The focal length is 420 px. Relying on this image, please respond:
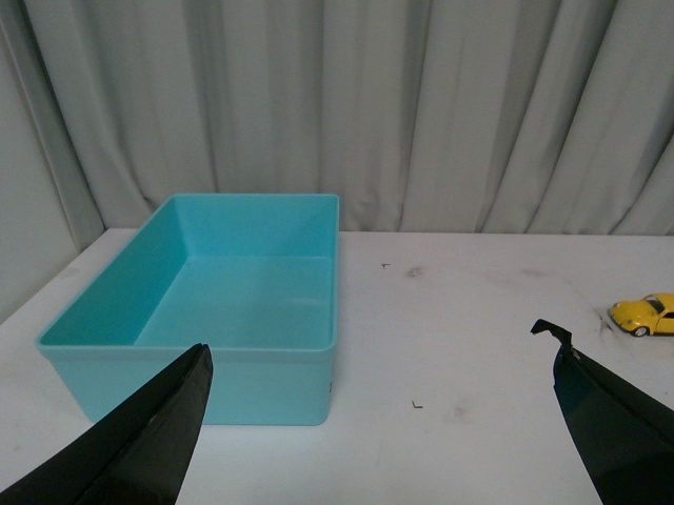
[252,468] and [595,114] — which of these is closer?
[252,468]

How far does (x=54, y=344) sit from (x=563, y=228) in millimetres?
688

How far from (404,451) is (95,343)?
0.30 meters

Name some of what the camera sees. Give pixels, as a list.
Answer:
- teal bin (246, 384)

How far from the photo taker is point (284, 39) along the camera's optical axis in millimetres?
527

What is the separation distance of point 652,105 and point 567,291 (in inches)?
10.77

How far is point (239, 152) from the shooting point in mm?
603

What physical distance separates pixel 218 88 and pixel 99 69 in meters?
0.15

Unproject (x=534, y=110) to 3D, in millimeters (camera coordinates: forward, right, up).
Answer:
(569, 270, 201)

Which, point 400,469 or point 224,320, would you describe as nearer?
point 400,469

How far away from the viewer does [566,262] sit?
63.5 cm

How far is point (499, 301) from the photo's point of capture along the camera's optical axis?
550 mm

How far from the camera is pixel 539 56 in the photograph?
53.7 cm

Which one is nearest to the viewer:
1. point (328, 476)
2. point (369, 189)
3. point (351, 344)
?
point (328, 476)

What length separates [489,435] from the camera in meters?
0.38

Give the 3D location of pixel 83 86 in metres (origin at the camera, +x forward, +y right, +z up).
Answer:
(0.548, -0.333, 0.227)

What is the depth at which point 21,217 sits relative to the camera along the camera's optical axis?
0.53m

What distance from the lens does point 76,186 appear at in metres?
0.62
